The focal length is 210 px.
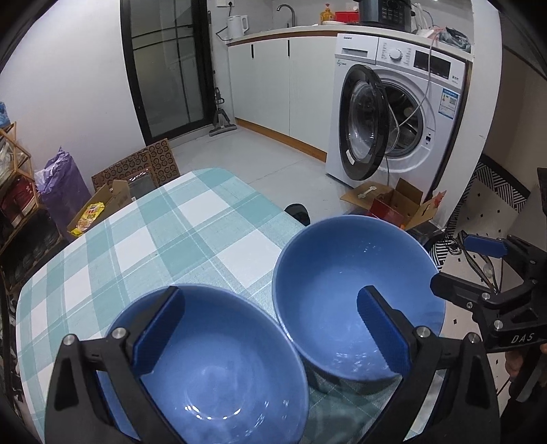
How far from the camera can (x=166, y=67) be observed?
45.94 inches

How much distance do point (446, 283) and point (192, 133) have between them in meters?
2.02

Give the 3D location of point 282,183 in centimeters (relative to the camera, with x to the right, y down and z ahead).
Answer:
(5.9, -25.0, 118.2)

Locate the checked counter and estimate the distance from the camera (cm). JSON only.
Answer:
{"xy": [177, 225], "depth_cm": 34.2}

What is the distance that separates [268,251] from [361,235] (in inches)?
5.17

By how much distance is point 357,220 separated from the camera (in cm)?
22.0

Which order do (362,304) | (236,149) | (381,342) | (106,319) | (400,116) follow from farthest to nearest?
(236,149), (400,116), (106,319), (362,304), (381,342)

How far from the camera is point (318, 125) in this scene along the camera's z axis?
117.4cm

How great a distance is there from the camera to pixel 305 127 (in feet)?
4.17

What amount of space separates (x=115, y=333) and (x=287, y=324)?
0.12m

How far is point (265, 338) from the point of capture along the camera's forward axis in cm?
14.3

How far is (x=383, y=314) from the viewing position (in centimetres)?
7.9

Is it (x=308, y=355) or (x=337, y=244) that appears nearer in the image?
(x=308, y=355)

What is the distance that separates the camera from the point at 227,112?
176.8cm

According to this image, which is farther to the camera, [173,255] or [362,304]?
[173,255]

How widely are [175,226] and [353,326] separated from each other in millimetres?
314

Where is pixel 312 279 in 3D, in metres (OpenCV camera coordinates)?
(0.045, 0.058, 0.224)

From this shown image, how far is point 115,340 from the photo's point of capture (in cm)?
5.4
